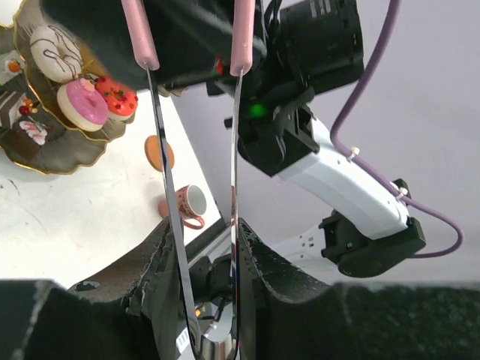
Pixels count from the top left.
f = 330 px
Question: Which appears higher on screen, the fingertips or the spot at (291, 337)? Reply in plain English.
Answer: In the image, the fingertips appear higher than the spot at (291, 337).

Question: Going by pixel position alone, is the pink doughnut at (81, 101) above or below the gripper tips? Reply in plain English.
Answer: In the photo, the pink doughnut at (81, 101) is above the gripper tips.

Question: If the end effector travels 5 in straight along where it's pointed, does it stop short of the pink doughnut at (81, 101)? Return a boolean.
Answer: True

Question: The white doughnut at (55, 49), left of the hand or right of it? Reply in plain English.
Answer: Compared with the jaws, the white doughnut at (55, 49) is off to the left.

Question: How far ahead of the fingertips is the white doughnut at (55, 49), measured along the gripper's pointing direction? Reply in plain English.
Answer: Only counting the approach direction, the white doughnut at (55, 49) is forward of the fingertip plane by 11.2 in.

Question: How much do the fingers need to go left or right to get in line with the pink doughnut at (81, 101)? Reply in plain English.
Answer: The side-to-side move that centers the gripper on the pink doughnut at (81, 101) is 6.3 in left.

